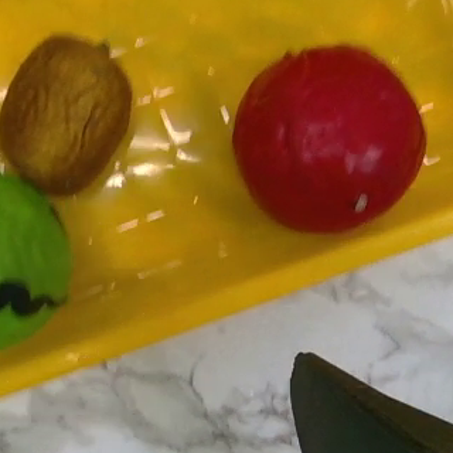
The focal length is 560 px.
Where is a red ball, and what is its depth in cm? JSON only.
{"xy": [329, 135], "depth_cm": 19.9}
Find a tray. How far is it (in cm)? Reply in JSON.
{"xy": [159, 297], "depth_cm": 24.5}
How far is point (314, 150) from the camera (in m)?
0.200
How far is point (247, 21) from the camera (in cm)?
25.8
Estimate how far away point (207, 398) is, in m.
0.298
